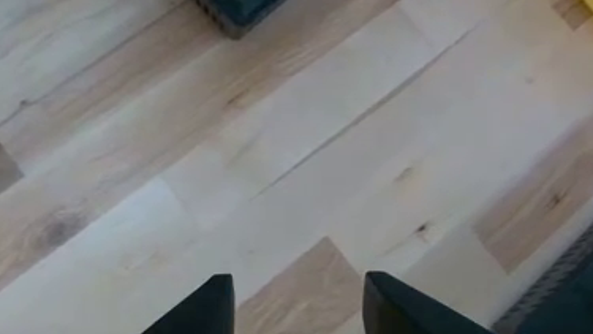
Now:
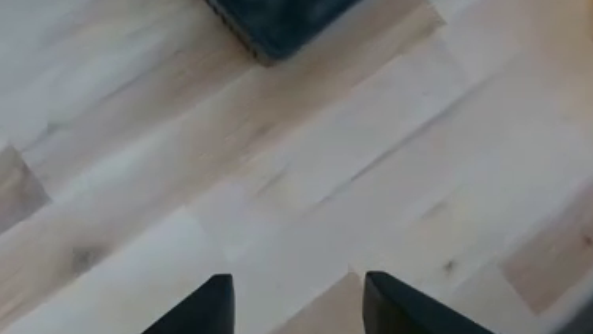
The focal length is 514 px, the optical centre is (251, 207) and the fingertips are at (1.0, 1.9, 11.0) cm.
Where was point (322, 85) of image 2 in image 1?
[289, 55]
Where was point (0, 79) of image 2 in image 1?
out of view
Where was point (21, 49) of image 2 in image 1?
out of view
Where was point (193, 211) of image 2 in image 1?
[167, 181]
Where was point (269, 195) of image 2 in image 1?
[242, 163]
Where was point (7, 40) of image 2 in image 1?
out of view
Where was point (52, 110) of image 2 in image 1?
[24, 86]
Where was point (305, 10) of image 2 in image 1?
out of view
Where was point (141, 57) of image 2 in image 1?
[111, 33]
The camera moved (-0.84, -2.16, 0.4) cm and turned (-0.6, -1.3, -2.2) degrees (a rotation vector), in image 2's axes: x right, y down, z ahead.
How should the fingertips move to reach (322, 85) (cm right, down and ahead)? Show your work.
Match in image 1: (289, 55)
Lens distortion: small
Corrected for the turn = (289, 55) rotated by (0.6, 1.3, 2.2) degrees = (307, 51)
Shift in y = 51 - 85 = -34 px
Pixels from centre = 51 - 207 = -156 px
Depth = (focal length × move down - pixels from centre × move ahead) / shift = (514 × (-2.16) - (-156) × 0.4) / (-34) = (-1110.24 - (-62.4)) / (-34) = -1047.84 / (-34) = 30.8 cm
Right of the camera = (x - centre x) × depth / focal length = (322 - 251) × 30.8 / 514 = 4.3 cm
Down from the camera = (y - centre y) × depth / focal length = (85 - 207) × 30.8 / 514 = -7.3 cm
Offset = (right, down, depth) - fingertips = (4.3, -7.3, 30.8) - (1.0, 1.9, 11.0) = (3.3, -9.2, 19.8) cm
Between the fingers? no
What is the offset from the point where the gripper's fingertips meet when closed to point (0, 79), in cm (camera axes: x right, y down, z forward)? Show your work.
Match in image 1: out of view, so can't triangulate
Estimated depth ≈ 29.1 cm
Right of the camera = (x - centre x) × depth / focal length = (0 - 251) × 29.1 / 514 = -14.2 cm
Down from the camera = (y - centre y) × depth / focal length = (79 - 207) × 29.1 / 514 = -7.2 cm
Offset = (right, down, depth) - fingertips = (-14.2, -7.2, 29.1) - (1.0, 1.9, 11.0) = (-15.2, -9.1, 18.1) cm
Between the fingers? no
